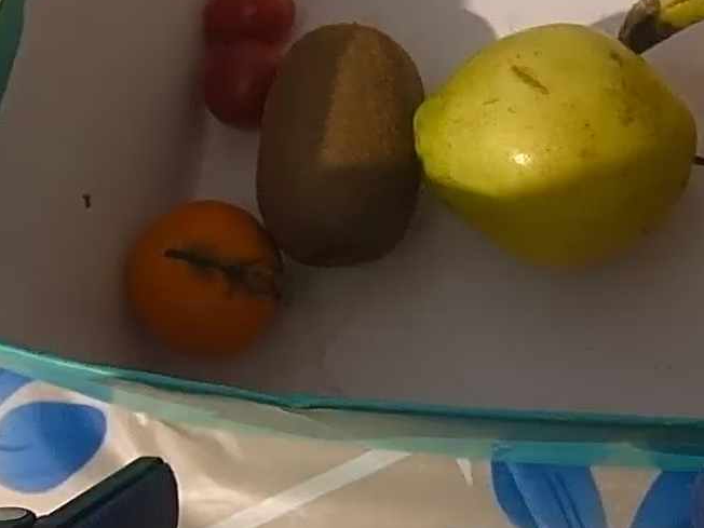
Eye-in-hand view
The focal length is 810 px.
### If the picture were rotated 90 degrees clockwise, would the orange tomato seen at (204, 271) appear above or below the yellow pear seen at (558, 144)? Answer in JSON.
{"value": "above"}

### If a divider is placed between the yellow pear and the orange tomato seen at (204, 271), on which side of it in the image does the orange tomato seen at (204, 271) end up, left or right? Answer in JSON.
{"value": "left"}

